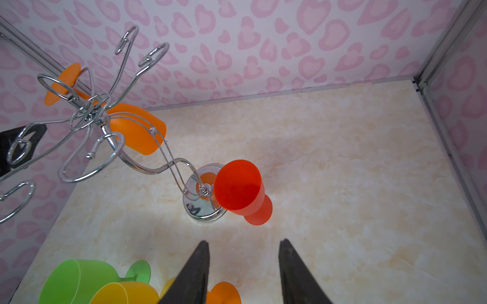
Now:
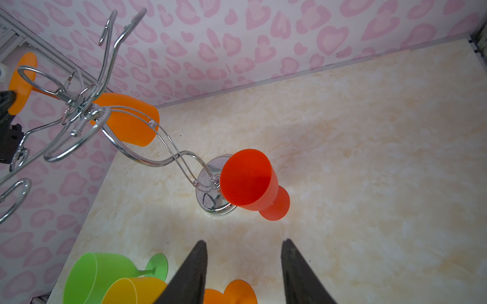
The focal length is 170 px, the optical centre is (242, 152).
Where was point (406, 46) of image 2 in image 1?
[369, 79]
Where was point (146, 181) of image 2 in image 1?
[128, 185]
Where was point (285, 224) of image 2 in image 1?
[268, 229]
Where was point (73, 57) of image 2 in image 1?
[52, 52]
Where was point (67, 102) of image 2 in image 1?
[78, 109]
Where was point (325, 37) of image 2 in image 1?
[305, 65]
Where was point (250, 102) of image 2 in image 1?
[237, 115]
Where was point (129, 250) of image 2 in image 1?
[106, 258]
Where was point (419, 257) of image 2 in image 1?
[375, 254]
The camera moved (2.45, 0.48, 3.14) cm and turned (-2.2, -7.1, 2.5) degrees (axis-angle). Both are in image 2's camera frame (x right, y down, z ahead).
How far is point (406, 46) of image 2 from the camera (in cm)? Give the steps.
In image 1: (369, 79)
Lens distortion: small, but non-square pixels can throw off triangulation
Estimated depth ≈ 42.4 cm
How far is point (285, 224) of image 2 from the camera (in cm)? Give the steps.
In image 1: (268, 229)
Lens distortion: small, but non-square pixels can throw off triangulation
Estimated depth ≈ 35.4 cm
